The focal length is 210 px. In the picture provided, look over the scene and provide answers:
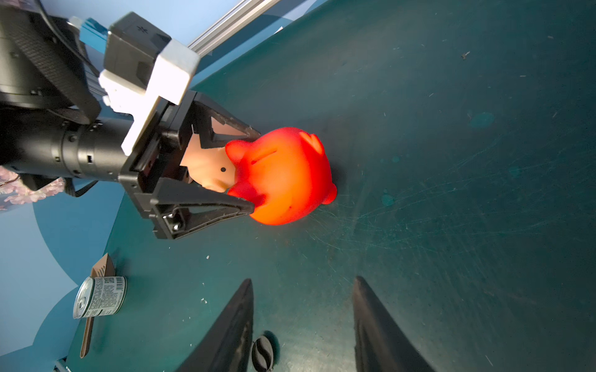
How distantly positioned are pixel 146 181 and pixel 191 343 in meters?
0.278

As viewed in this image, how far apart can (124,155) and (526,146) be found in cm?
35.7

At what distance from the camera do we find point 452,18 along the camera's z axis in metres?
0.265

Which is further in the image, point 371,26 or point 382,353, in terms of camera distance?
point 371,26

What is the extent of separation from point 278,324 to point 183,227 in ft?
0.529

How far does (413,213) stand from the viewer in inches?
8.54

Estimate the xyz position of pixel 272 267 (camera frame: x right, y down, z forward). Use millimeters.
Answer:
(-34, 119, 287)

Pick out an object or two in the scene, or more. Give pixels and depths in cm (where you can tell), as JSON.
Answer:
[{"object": "small dark round plug", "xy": [263, 352], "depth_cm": 25.2}, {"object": "peach piggy bank", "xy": [209, 164]}]

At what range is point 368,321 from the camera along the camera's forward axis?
3.11 inches

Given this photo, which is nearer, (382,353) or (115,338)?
(382,353)

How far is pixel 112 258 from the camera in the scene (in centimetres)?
57.9

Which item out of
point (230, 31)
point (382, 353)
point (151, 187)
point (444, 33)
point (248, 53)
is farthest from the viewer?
point (248, 53)

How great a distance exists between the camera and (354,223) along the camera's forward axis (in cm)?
24.7

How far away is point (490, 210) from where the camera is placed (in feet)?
0.608

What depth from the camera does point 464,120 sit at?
0.719 feet

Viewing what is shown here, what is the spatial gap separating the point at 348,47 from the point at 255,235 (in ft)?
1.058

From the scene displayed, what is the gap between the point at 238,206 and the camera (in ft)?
0.671

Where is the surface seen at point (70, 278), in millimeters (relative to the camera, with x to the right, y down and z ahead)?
(-648, 278, 597)
